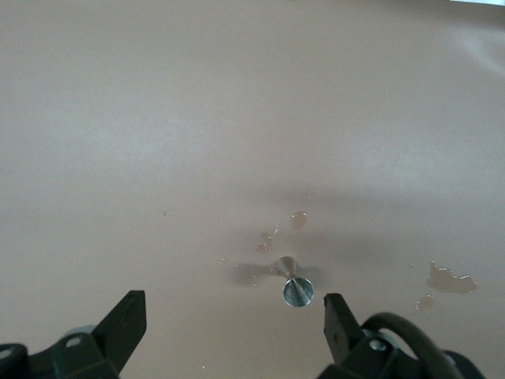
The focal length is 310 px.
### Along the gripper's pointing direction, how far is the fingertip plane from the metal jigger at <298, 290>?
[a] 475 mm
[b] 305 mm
[b] 305 mm

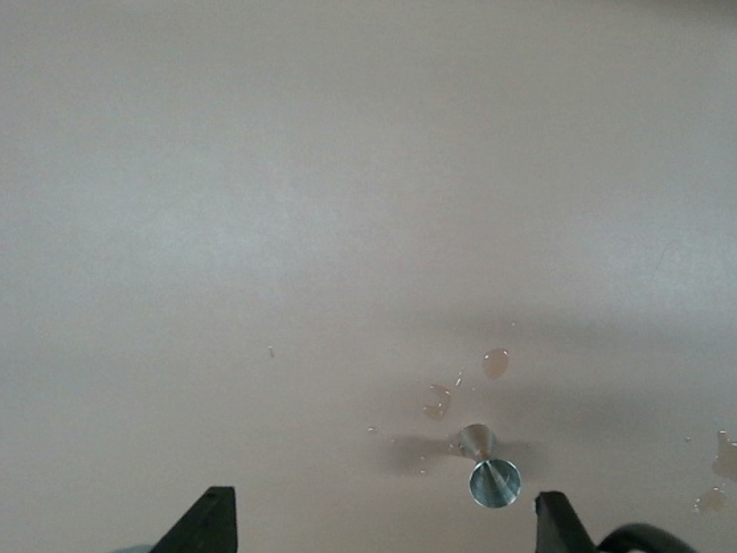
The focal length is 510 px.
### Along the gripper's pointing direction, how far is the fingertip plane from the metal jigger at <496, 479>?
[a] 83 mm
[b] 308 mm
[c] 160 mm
[b] 308 mm

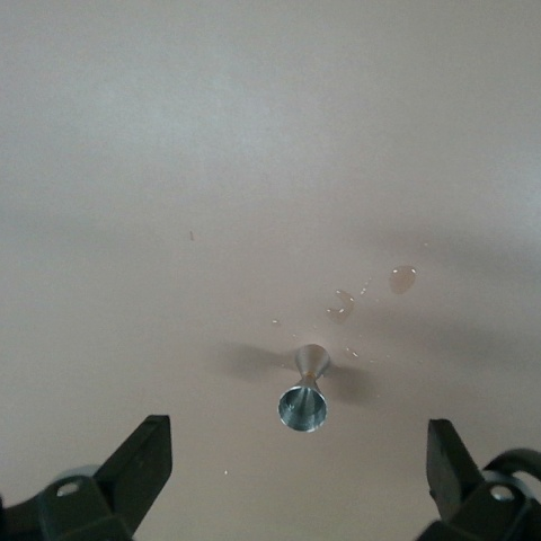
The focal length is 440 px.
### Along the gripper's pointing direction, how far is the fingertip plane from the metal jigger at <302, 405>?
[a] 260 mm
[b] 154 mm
[a] 260 mm

